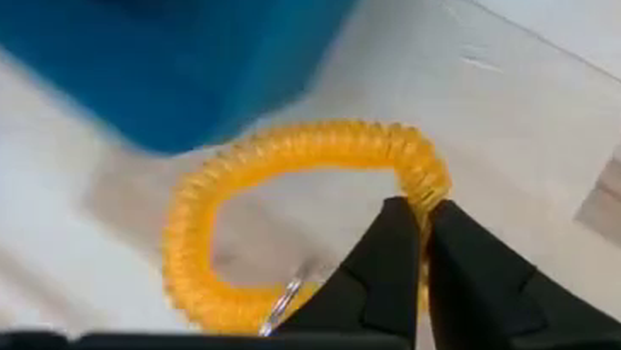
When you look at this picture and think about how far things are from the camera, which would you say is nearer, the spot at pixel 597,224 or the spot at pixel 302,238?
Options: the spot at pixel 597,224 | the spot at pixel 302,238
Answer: the spot at pixel 597,224
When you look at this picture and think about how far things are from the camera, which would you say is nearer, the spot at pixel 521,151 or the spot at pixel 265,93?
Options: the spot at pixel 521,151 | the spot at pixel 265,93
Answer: the spot at pixel 265,93
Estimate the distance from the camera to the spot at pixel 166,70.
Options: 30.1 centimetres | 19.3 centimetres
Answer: 19.3 centimetres
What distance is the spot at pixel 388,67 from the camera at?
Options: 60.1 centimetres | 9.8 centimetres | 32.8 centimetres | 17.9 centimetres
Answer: 17.9 centimetres
